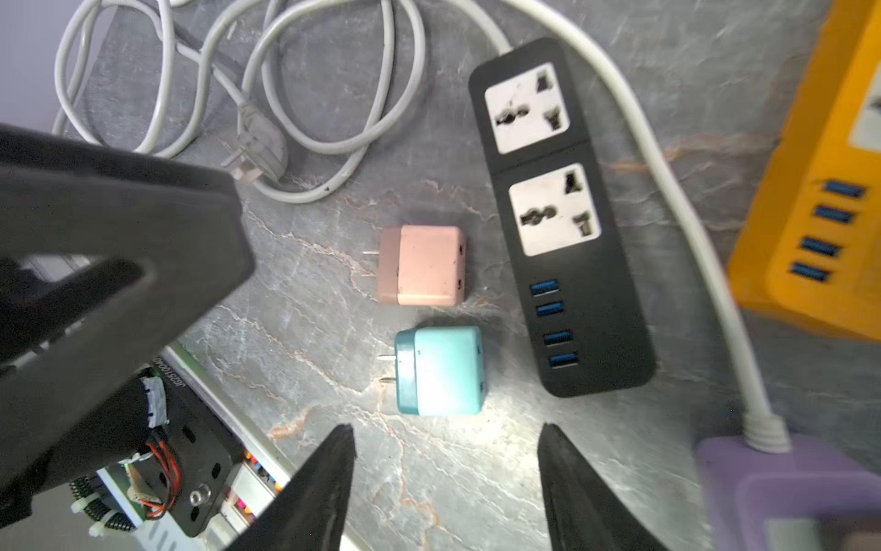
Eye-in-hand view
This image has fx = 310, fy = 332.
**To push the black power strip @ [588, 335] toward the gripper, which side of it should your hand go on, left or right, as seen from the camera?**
right

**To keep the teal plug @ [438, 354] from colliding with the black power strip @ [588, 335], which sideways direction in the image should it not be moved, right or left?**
right

